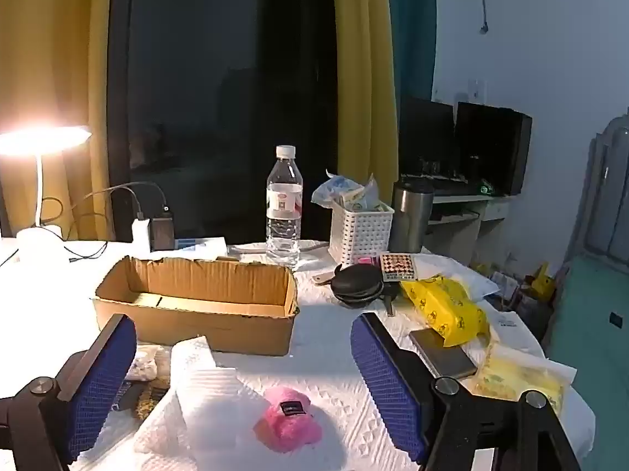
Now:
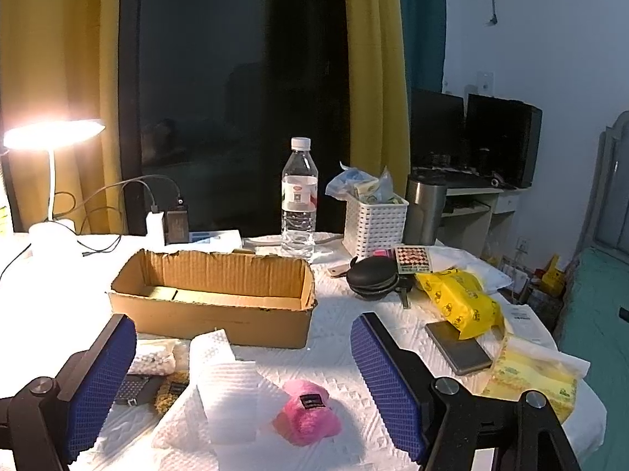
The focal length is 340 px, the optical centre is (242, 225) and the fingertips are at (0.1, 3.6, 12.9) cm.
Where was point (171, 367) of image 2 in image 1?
[153, 373]
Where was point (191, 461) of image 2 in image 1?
[171, 466]
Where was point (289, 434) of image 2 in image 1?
[269, 441]
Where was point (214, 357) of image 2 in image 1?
[195, 363]
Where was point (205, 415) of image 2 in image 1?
[184, 421]
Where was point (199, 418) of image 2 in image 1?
[178, 423]
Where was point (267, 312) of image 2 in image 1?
[249, 319]
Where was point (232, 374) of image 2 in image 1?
[212, 380]
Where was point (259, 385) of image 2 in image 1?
[239, 391]
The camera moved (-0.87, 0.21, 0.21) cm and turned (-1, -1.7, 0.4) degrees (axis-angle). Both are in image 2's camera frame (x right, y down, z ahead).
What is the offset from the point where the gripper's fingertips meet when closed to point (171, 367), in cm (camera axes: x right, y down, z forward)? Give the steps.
In image 1: (153, 373)
Lens distortion: too large to triangulate
Depth ≈ 31.7 cm
Right of the camera ≈ -7.2 cm
Down from the camera ≈ 14.4 cm
Offset = (right, down, depth) - fingertips = (-7.2, 14.4, 31.7) - (0.1, 3.6, 12.9) = (-7.3, 10.8, 18.8) cm
Between the fingers? no
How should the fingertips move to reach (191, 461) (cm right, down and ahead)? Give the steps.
In image 1: (171, 466)
Lens distortion: too large to triangulate
Depth ≈ 22.7 cm
Right of the camera ≈ -4.2 cm
Down from the camera ≈ 19.5 cm
Offset = (right, down, depth) - fingertips = (-4.2, 19.5, 22.7) - (0.1, 3.6, 12.9) = (-4.3, 15.9, 9.8) cm
Between the fingers? no
